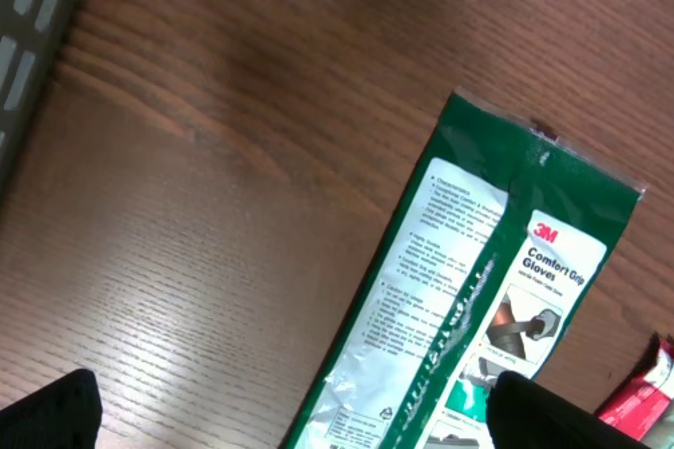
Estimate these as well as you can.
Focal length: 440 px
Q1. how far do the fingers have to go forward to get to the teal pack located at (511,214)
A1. Roughly 16.6 cm ahead of the tips.

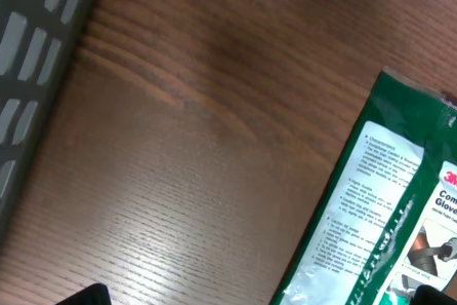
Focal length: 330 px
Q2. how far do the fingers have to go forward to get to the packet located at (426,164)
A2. Roughly 16.6 cm ahead of the tips.

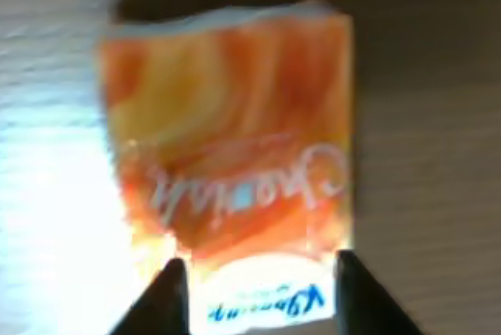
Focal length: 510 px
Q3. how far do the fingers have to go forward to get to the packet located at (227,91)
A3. Roughly 1.9 cm ahead of the tips.

